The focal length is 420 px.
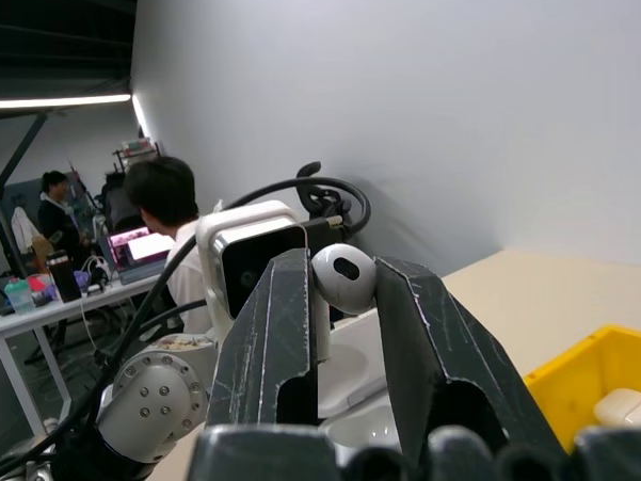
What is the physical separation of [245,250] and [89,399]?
15.4 cm

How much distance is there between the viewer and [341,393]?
533 millimetres

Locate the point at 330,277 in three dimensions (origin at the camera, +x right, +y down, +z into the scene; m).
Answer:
(0.002, 0.008, 0.096)

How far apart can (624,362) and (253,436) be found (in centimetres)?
45.7

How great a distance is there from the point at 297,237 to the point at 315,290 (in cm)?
8.9

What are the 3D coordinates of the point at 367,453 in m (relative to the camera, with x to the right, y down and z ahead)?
(0.005, 0.025, 0.048)

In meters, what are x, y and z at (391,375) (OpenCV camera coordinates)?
(0.014, 0.026, 0.082)

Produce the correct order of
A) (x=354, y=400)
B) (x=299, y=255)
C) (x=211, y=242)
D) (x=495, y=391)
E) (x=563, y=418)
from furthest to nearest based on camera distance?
(x=354, y=400), (x=563, y=418), (x=211, y=242), (x=299, y=255), (x=495, y=391)

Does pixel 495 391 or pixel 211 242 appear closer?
pixel 495 391

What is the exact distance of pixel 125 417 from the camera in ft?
0.84

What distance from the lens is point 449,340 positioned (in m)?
0.07

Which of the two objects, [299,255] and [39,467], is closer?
[299,255]

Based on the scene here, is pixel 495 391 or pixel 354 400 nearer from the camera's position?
pixel 495 391

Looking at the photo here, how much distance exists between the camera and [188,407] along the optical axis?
261mm

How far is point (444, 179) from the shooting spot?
0.95 metres

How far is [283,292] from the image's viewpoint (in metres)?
0.07

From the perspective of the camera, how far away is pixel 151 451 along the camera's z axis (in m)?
0.26

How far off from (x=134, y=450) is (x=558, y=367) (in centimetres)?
33.9

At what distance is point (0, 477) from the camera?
249 millimetres

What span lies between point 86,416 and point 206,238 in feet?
0.56

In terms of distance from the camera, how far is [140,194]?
3.909ft

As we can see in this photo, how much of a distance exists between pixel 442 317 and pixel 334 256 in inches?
1.36

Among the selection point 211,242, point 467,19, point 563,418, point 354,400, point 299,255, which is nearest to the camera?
point 299,255
